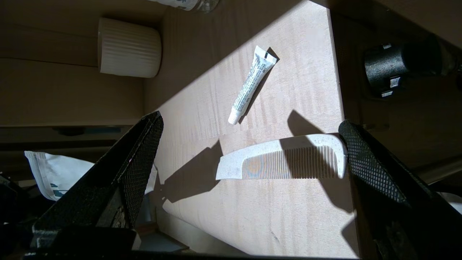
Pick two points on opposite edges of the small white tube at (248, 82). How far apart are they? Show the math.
Physical size ≈ 6.8 cm
Edge pixels: (228, 117), (267, 52)
Size in the image = sqrt((267 - 228)^2 + (117 - 52)^2) = 76 px
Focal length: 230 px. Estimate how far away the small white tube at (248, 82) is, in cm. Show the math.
Depth = focal length * physical size / size in the image = 230 * 6.8 / 76 = 20.6 cm
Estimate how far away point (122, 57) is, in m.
0.38
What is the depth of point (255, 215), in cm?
20.6
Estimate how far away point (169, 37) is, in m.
0.38
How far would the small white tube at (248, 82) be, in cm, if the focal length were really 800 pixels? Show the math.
Depth = focal length * physical size / size in the image = 800 * 6.8 / 76 = 71.6 cm
